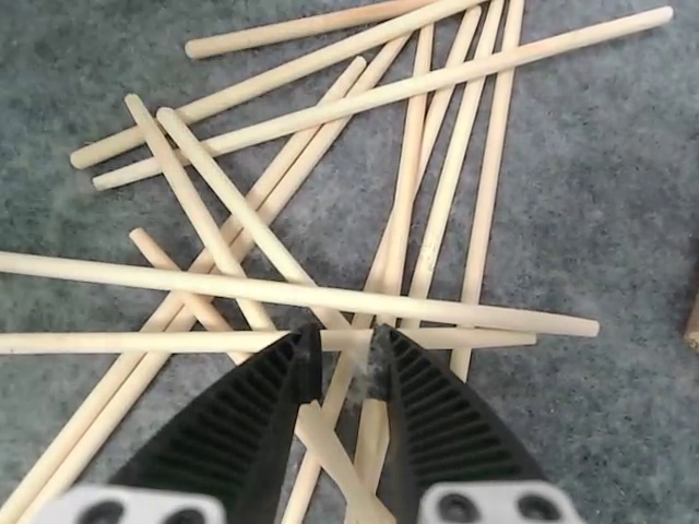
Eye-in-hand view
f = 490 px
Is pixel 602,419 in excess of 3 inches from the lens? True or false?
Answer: true
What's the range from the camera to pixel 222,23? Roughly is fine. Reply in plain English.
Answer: 7 inches or so.
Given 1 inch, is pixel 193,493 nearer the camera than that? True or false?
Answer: false
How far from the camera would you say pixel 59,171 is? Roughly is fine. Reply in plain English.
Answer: Close to 6 inches.
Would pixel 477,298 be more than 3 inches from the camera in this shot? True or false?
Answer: true
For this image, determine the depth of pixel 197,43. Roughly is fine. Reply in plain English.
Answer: That's 7 inches.
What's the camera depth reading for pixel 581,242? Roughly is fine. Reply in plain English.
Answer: Close to 6 inches.
